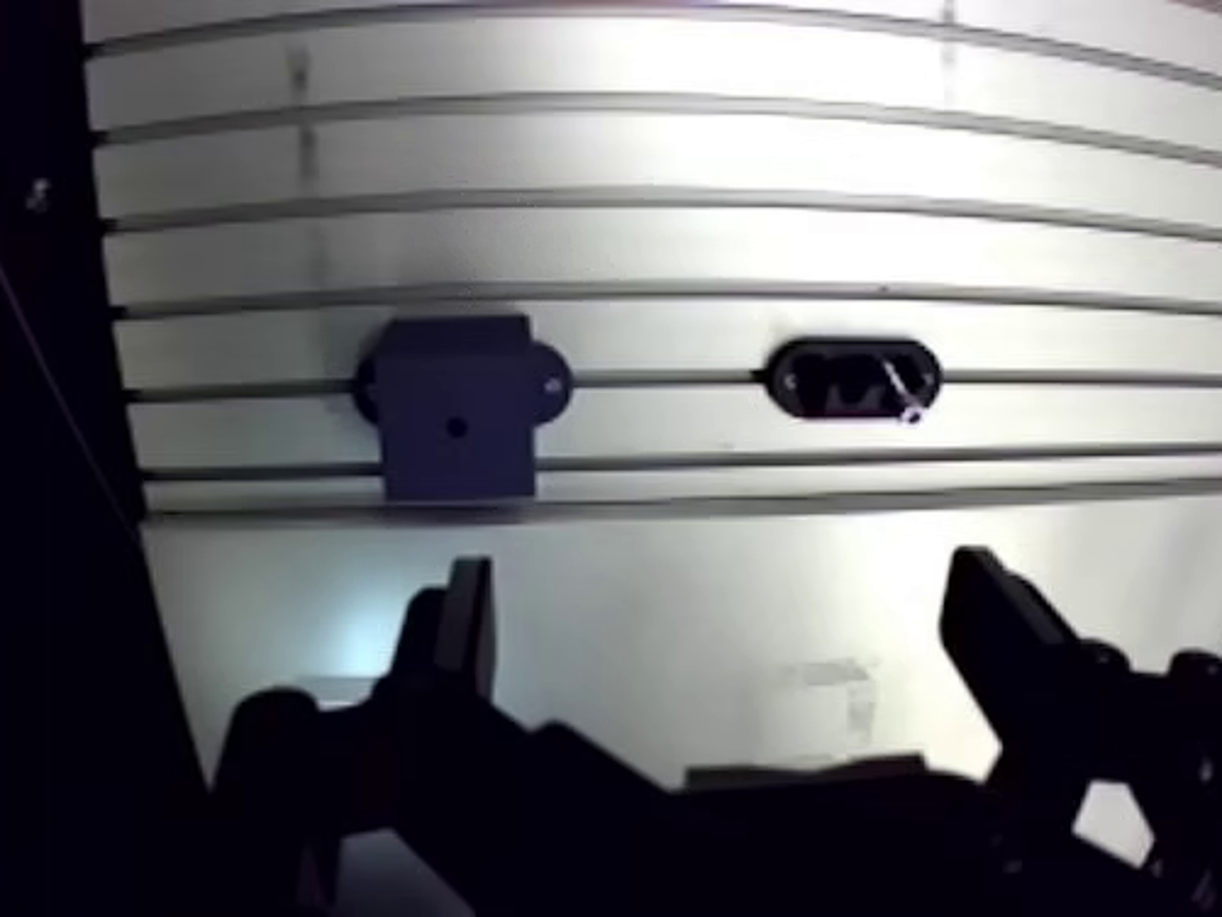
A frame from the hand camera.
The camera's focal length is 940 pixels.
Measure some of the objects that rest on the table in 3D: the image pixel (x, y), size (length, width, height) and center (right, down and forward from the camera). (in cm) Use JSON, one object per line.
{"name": "black oval bracket", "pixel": [808, 379], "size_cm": [10.4, 3.7, 3.5], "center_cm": [13.6, -4.3, 50.3]}

